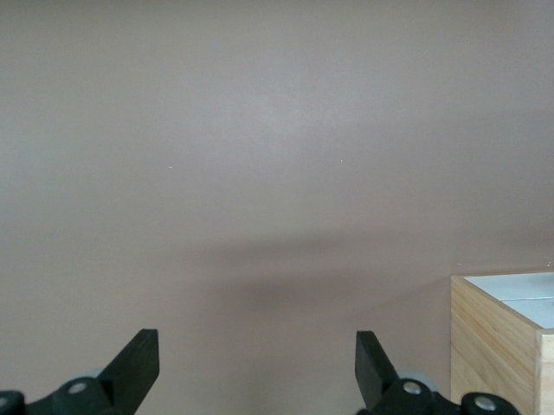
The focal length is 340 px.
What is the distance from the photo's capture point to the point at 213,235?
0.55 meters

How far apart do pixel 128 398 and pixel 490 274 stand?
612 mm

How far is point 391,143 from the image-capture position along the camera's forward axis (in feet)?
1.76

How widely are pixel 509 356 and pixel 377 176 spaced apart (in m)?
0.30

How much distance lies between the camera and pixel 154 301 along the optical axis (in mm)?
568

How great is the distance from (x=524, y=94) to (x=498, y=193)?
160 mm

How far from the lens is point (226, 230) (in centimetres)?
55.2

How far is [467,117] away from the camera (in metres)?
0.53

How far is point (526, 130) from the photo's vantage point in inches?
21.17

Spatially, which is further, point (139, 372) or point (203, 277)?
point (203, 277)

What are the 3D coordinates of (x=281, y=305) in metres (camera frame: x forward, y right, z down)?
(0.571, 0.003, 0.161)

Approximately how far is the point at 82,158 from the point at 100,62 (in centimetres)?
15.4

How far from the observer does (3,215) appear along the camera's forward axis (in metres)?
0.55

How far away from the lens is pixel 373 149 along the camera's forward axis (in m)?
0.54

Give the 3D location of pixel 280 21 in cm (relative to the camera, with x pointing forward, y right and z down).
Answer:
(51.3, 0.2, -29.3)

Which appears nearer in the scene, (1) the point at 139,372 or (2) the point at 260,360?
(1) the point at 139,372

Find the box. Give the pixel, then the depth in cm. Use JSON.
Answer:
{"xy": [502, 332], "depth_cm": 43.0}

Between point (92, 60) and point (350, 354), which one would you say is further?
point (350, 354)
